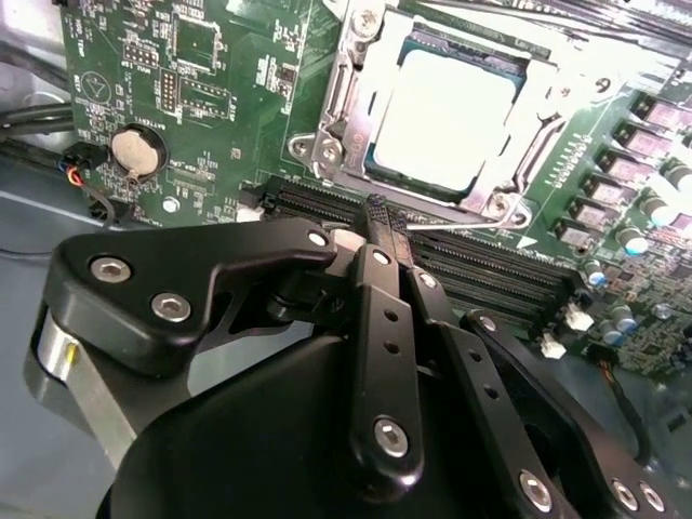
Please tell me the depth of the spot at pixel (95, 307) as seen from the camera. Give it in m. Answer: 0.066 metres
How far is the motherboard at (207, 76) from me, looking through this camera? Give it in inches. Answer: 6.3 inches
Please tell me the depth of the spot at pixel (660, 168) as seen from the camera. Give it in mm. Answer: 157 millimetres
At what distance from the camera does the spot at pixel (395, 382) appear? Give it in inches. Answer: 2.9 inches
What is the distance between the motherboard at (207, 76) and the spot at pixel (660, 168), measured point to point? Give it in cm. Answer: 17.2 centimetres
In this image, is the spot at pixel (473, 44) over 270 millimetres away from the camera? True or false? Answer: false
